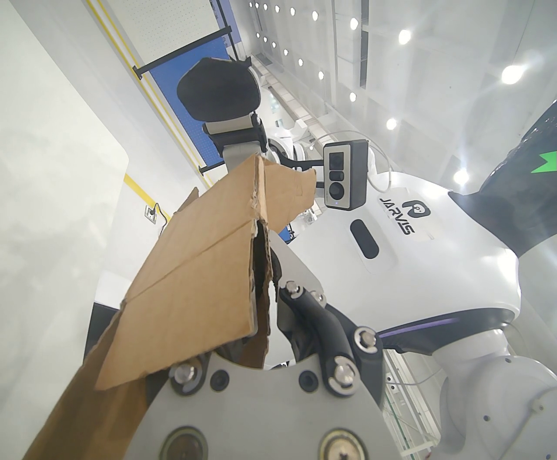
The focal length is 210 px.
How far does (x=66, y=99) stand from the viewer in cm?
40.8

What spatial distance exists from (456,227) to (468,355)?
0.163 m

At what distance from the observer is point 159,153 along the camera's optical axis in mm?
2185

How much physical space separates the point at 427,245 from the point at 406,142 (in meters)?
5.462

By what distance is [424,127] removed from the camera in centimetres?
395.7

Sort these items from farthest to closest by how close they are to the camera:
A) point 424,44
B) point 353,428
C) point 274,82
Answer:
point 274,82
point 424,44
point 353,428

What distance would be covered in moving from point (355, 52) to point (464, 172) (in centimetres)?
336.8

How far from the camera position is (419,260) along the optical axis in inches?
9.77

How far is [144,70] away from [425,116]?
15.690 feet

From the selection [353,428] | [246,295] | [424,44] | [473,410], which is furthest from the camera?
[424,44]

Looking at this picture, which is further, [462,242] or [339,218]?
[339,218]

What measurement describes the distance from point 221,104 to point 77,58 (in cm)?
222.1

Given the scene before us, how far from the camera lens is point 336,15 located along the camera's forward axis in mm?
4154

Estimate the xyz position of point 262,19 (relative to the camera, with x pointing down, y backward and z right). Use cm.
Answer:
(-627.6, -572.2, -10.8)

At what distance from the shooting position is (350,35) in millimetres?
4149

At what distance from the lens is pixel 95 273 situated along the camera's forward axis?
35.5 cm

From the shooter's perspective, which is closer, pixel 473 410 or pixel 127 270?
pixel 473 410

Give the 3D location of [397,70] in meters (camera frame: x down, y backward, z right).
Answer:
(-3.201, -3.835, 2.563)

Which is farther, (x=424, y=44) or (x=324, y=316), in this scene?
(x=424, y=44)

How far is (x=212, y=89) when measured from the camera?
0.143 m

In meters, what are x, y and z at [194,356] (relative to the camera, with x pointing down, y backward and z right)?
(0.038, -0.064, -0.022)

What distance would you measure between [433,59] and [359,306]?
16.454 feet

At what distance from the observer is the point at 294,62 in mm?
5954
